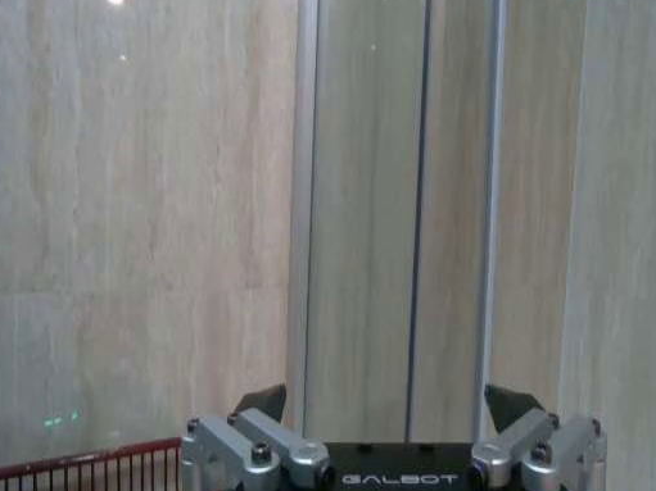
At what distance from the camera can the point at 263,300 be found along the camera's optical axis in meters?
0.866

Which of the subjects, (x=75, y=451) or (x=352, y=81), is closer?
(x=75, y=451)

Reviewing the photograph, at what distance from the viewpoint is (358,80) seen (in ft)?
2.990

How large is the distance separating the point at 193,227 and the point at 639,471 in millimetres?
1157

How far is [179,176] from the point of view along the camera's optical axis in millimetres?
796

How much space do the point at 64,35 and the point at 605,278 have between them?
1292 mm

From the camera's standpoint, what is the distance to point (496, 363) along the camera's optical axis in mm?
1116

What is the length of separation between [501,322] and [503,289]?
0.070m

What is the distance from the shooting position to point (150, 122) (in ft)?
2.539

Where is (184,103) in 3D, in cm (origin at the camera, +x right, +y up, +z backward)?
(-25.9, 19.4, -79.2)

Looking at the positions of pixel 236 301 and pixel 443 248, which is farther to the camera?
pixel 443 248

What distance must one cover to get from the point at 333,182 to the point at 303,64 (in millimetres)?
186

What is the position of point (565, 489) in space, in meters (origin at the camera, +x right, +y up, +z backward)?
(0.078, -0.060, -0.131)

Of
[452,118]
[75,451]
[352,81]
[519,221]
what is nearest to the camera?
[75,451]

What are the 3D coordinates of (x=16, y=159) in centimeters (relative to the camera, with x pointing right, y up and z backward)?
(-48.9, 10.1, -70.7)

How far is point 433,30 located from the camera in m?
0.518

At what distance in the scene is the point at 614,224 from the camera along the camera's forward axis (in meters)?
1.087

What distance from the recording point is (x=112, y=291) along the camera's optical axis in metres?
0.767

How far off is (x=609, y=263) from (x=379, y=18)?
0.796 meters

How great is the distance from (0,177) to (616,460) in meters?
1.406

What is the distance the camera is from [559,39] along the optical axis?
115.9 centimetres

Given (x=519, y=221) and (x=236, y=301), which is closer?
(x=236, y=301)

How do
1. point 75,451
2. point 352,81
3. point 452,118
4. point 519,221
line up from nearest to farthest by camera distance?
point 75,451 < point 352,81 < point 452,118 < point 519,221
